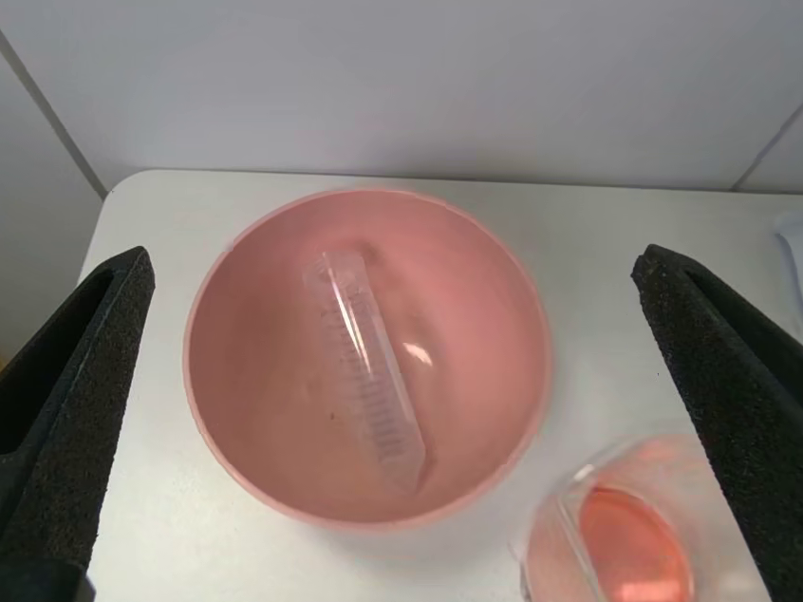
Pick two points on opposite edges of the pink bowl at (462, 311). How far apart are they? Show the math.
Physical size ≈ 14.9 cm
Edges: (184, 359), (550, 359)
Size in pixels = 550 - 184 = 366 px
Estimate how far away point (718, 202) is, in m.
0.362
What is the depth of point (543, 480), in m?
0.295
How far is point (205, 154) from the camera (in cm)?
37.2
